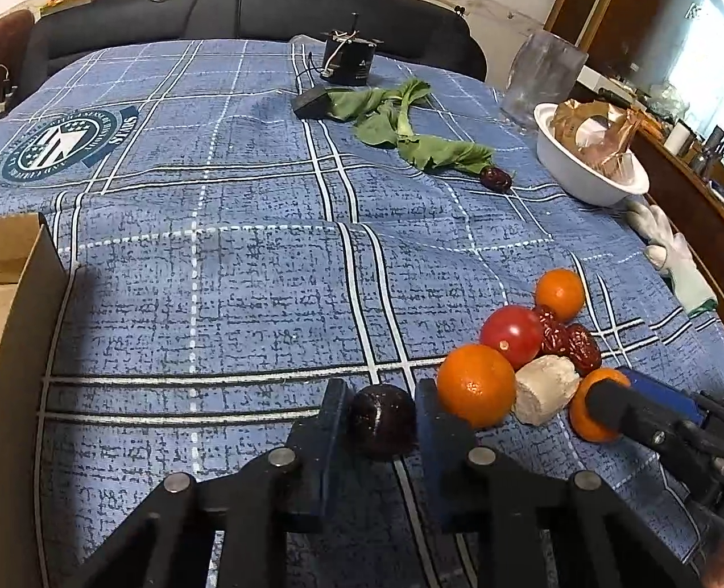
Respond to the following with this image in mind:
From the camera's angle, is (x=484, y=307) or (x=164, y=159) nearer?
(x=484, y=307)

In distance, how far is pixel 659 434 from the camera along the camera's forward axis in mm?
87

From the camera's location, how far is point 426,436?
91mm

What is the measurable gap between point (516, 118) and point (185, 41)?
506mm

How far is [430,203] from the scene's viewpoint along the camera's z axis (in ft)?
0.683

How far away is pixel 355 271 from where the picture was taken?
164 millimetres

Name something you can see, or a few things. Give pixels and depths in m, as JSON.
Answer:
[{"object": "dark round fruit", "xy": [381, 422], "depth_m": 0.110}]

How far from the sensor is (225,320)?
138 millimetres

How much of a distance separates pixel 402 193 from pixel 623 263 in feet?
0.711

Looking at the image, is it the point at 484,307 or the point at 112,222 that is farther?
the point at 484,307

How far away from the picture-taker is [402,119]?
0.966 feet

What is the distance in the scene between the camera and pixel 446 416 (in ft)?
0.313

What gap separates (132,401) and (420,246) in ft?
0.509

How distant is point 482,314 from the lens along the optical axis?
0.567ft

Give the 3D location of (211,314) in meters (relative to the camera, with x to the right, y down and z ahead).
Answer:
(-0.064, 0.008, 0.138)

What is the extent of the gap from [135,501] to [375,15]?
51.17 inches

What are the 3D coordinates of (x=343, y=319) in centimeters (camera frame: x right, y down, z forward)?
(-0.8, 1.1, 15.1)

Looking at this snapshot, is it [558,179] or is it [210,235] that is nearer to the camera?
[210,235]
